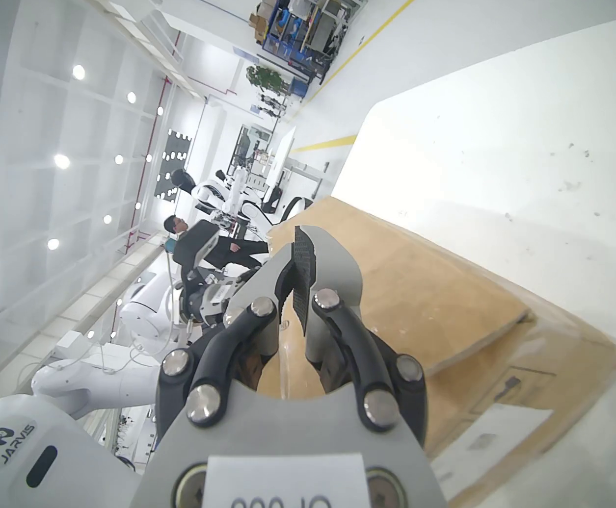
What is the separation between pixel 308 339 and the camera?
92mm

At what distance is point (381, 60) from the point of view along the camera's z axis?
86.99 inches

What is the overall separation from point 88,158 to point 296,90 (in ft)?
15.65

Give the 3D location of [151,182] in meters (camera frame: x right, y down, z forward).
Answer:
(-4.560, -2.064, 6.450)

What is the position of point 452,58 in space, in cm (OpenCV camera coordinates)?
(85.3, -114.9, 128.4)

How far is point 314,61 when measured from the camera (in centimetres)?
442.0

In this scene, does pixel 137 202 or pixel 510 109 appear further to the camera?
pixel 137 202

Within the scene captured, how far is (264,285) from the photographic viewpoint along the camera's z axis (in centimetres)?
9.7

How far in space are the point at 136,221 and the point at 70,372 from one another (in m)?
7.70

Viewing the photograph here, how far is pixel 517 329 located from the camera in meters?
0.10

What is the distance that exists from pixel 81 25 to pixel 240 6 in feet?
9.75

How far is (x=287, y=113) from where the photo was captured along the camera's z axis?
19.814 feet

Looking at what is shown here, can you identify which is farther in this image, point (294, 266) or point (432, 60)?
point (432, 60)

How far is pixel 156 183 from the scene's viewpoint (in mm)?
6531

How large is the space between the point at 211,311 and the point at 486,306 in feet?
0.94

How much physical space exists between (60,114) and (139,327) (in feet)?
18.81

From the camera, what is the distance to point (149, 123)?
19.363 feet

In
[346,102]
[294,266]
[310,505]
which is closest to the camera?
[310,505]

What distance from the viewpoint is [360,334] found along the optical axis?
7.5cm

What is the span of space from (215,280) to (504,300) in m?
0.34

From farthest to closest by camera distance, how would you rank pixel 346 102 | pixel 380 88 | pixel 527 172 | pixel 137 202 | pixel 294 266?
pixel 137 202 → pixel 346 102 → pixel 380 88 → pixel 527 172 → pixel 294 266

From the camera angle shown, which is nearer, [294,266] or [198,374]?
[198,374]

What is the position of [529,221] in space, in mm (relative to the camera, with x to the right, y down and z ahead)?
(229, -33, 238)
